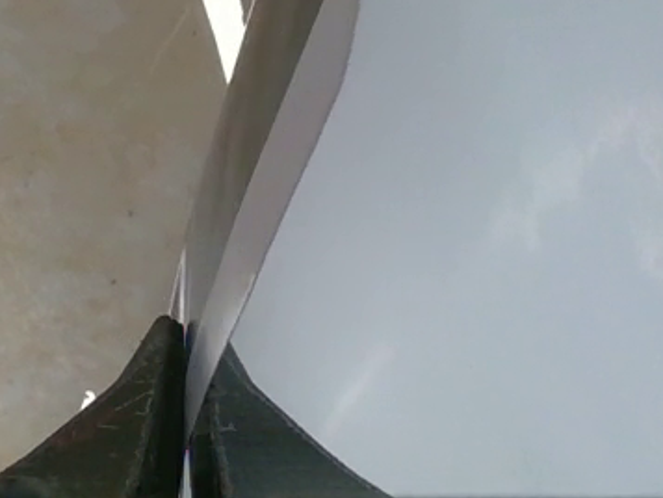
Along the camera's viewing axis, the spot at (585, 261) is 0.300 meters out.
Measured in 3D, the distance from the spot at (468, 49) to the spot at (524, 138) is 0.036 meters.
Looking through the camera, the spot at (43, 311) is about 0.311 meters away.
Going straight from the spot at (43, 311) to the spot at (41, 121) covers 0.077 meters.
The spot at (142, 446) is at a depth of 0.085 meters.
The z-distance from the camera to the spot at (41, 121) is 0.287 meters.
